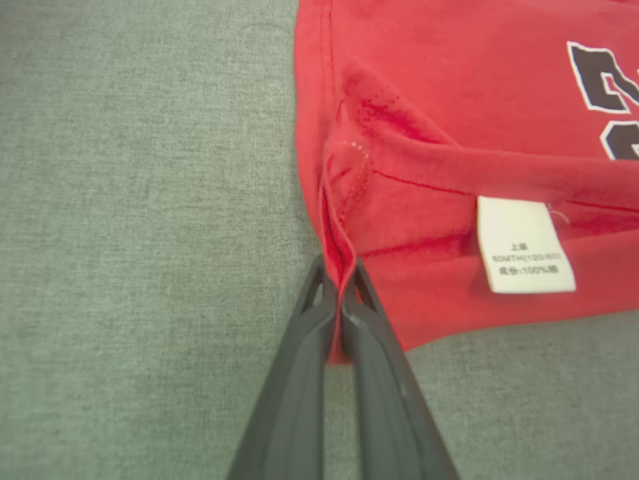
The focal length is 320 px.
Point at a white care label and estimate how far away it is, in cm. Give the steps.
Location: (524, 243)
Edge pixels: (479, 245), (560, 245)
Span in the image = 560 − 479 = 81 px
Actual span ≈ 2.8 cm
Depth = focal length × actual span / span in the image = 320 × 2.8 / 81 = 11.1 cm
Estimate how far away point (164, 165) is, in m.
0.117
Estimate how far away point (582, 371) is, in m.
0.117
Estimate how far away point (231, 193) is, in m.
0.117
